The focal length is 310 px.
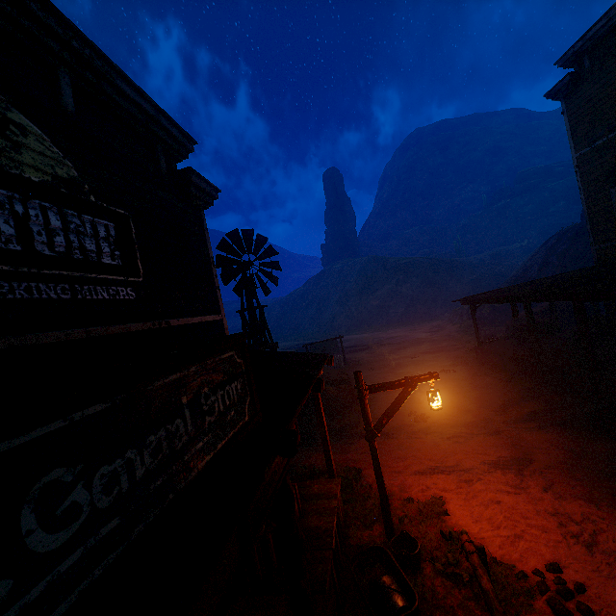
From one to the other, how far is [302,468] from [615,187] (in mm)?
15386

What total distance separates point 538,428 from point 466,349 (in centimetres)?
1251

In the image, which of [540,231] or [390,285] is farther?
[540,231]

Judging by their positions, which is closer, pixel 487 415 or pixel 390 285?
pixel 487 415

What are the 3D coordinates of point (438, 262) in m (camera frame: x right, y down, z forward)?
(22.10, -7.75, 52.19)

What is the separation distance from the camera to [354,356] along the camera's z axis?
1068 inches

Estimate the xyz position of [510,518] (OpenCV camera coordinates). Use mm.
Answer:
(3993, 4145, 6070)

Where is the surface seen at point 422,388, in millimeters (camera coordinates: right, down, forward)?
(5511, 3883, 14883)

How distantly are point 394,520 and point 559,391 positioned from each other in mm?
9033

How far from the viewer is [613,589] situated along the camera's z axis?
442cm

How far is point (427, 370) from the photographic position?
1797 cm

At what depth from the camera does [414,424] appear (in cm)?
1111

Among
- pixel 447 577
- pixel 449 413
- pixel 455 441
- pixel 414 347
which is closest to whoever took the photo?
pixel 447 577

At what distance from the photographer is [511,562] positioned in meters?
5.14

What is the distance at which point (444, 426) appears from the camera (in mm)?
10492

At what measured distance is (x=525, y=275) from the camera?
31875 mm

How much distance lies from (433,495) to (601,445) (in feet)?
15.0

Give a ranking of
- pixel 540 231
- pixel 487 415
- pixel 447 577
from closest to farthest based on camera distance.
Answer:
pixel 447 577 < pixel 487 415 < pixel 540 231

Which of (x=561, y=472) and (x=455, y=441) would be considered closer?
(x=561, y=472)

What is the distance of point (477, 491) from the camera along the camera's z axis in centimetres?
703

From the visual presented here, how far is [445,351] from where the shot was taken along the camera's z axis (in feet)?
71.3

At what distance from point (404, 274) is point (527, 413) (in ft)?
136

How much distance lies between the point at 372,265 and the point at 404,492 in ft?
176
